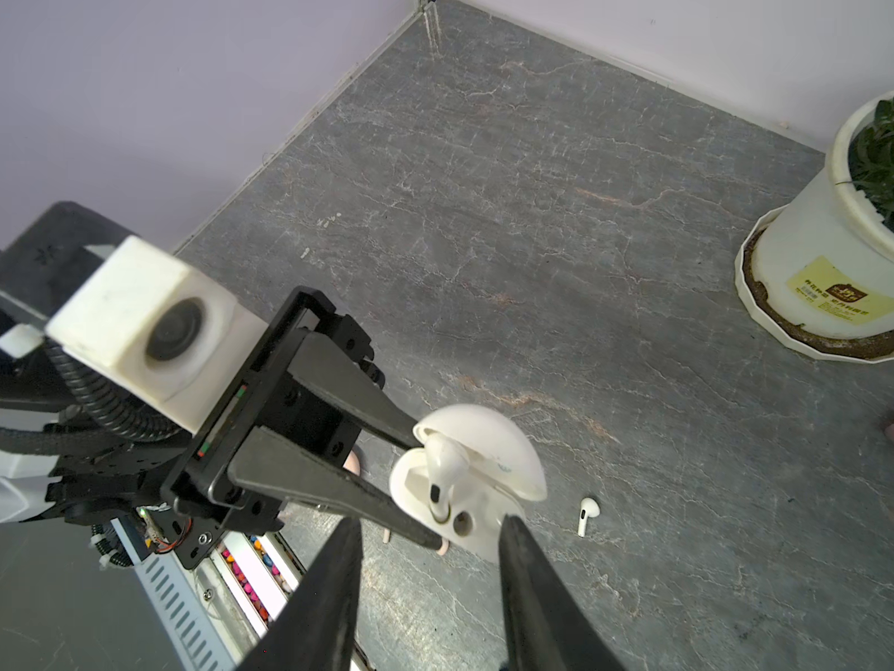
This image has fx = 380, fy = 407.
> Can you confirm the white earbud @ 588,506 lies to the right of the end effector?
yes
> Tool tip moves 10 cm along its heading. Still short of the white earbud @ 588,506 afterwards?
yes
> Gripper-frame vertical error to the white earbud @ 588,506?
20.8 cm down
